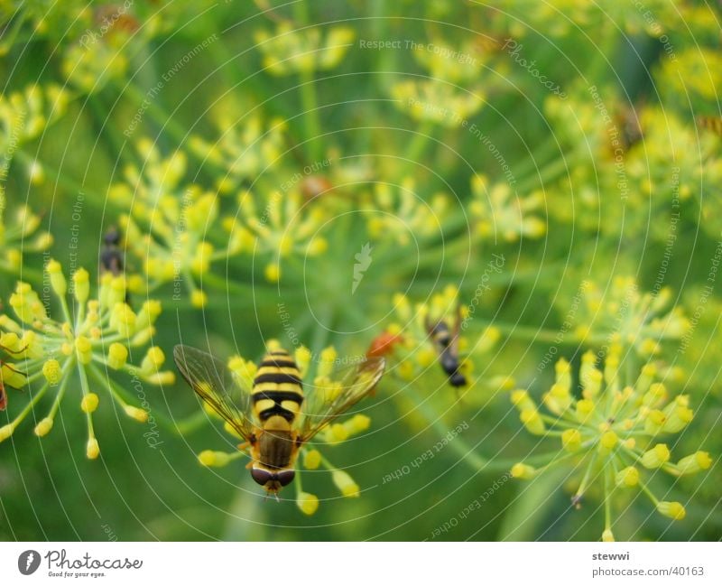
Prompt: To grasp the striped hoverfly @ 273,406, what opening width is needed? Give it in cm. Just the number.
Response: 1.7

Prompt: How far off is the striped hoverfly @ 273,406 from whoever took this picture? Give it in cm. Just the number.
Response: 12.2

